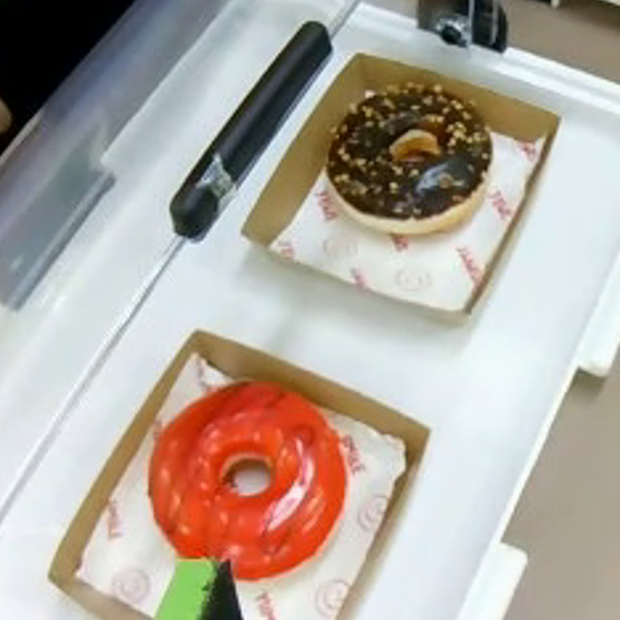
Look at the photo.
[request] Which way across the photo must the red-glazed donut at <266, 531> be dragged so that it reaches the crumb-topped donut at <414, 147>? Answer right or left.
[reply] right
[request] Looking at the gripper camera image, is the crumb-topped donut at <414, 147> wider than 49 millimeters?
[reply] yes
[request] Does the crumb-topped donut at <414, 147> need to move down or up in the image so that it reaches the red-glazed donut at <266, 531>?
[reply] down
